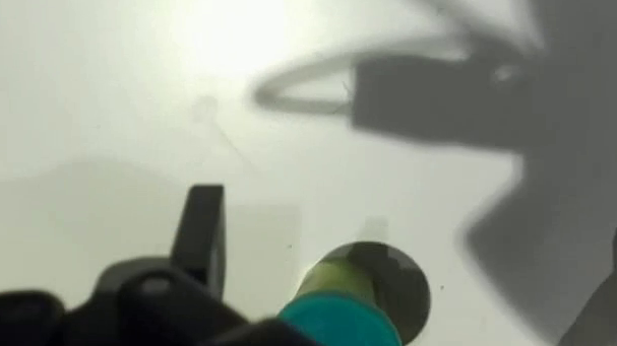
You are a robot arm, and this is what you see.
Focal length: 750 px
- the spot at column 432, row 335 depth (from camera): 33cm
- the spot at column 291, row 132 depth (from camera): 31cm
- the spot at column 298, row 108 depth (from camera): 31cm
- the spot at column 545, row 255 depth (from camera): 32cm
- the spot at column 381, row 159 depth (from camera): 31cm
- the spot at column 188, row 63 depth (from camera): 31cm
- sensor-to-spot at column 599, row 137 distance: 30cm
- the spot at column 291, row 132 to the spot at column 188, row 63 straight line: 5cm
